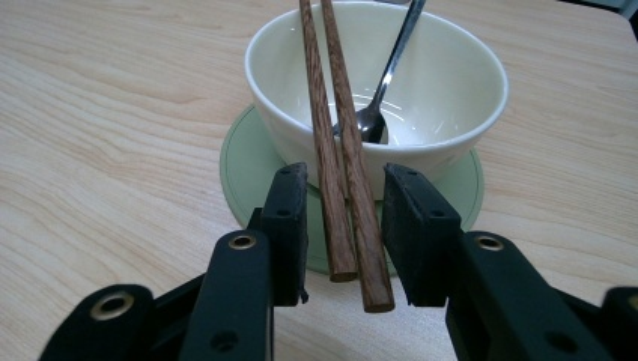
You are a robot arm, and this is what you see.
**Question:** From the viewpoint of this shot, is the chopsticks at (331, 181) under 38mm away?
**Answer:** no

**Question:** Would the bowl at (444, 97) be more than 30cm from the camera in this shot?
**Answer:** no

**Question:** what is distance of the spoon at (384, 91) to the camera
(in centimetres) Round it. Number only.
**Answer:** 19

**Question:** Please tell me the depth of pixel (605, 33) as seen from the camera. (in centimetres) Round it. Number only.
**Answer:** 33

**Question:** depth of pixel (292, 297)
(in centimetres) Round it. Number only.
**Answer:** 8

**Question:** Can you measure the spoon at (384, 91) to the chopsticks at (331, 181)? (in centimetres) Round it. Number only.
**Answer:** 11

